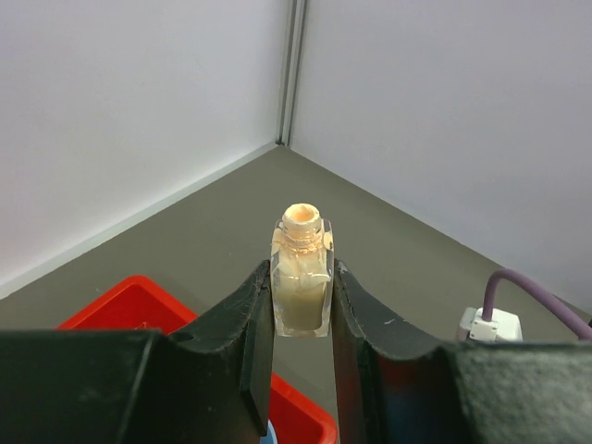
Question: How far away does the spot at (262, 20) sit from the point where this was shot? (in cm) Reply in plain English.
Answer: In this image, the depth of the spot at (262, 20) is roughly 63.3cm.

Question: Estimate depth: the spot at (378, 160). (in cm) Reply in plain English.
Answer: From the lens, the spot at (378, 160) is about 72.9cm away.

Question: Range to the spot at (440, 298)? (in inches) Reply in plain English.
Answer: In this image, the depth of the spot at (440, 298) is roughly 22.1in.

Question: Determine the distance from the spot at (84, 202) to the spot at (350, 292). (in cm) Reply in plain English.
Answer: The distance from the spot at (84, 202) to the spot at (350, 292) is 54.0cm.

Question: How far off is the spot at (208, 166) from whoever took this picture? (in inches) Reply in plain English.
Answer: From where the picture was taken, the spot at (208, 166) is about 28.0in away.

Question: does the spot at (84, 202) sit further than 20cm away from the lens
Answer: Yes

